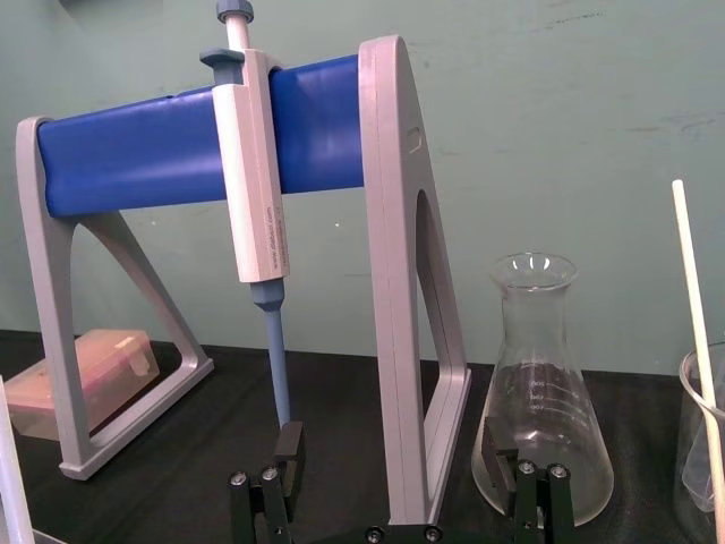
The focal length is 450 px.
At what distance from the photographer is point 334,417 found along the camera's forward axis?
1.247ft

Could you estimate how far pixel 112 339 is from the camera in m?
0.47

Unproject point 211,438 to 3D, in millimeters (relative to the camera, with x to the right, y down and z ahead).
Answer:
(-135, 137, 383)

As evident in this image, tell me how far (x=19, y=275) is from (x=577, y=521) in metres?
1.36

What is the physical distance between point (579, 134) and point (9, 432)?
1.846 feet

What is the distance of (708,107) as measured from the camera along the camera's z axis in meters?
0.46

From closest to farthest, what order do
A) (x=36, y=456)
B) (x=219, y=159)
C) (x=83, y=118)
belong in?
1. (x=219, y=159)
2. (x=83, y=118)
3. (x=36, y=456)

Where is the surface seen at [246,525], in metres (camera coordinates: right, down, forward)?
(-0.038, 0.077, 0.138)

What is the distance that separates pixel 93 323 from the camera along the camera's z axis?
43.64 inches

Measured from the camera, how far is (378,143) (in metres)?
0.22

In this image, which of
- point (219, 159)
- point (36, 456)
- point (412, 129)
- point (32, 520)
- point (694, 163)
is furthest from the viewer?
point (694, 163)

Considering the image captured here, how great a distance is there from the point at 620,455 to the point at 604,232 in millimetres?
334

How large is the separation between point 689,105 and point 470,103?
228 mm

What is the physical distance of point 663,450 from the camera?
28.9 cm

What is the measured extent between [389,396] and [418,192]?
0.11 meters

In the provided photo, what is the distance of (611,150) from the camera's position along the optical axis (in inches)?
19.98

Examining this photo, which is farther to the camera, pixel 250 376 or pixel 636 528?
pixel 250 376

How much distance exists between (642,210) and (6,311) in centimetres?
154.5

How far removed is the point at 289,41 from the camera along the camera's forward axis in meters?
0.61

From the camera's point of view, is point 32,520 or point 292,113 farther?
point 32,520

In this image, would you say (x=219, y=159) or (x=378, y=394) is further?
(x=378, y=394)

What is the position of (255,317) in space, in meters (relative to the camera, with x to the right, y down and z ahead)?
(-0.217, 0.075, 0.870)

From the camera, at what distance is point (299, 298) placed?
80.3 centimetres
